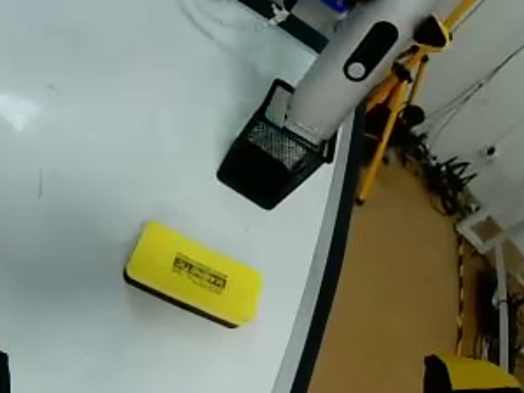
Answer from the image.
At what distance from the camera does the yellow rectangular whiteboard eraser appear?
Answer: 11.1in
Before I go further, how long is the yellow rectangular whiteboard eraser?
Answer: 4.2in
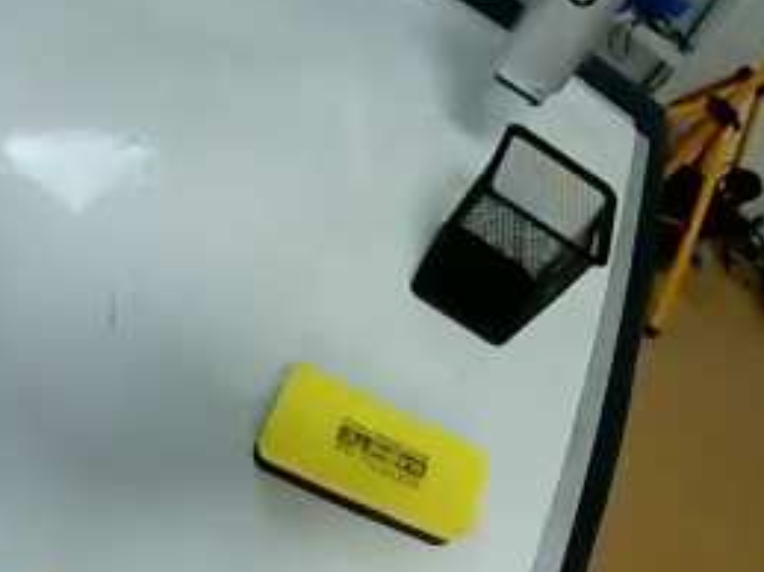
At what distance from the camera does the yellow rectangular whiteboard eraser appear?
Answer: 11.1in
